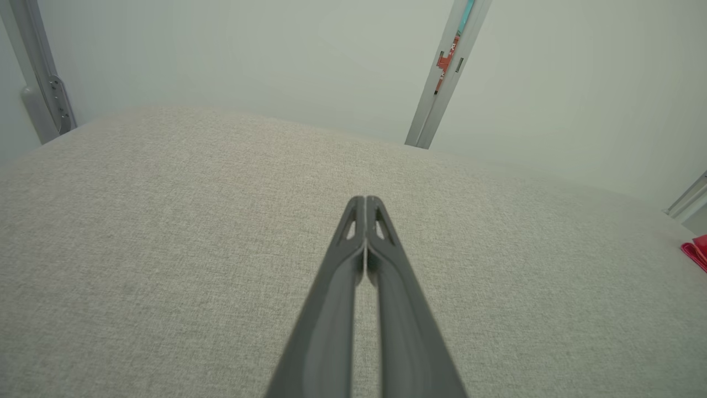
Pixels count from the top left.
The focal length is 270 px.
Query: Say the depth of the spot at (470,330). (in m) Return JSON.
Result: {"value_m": 0.200}
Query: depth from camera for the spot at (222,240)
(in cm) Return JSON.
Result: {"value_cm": 21.6}
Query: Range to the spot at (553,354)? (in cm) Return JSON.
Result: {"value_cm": 20.0}
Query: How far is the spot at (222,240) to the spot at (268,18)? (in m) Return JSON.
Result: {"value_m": 0.609}
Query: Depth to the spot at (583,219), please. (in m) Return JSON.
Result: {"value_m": 0.377}
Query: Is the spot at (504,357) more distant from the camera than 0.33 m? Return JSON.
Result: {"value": false}
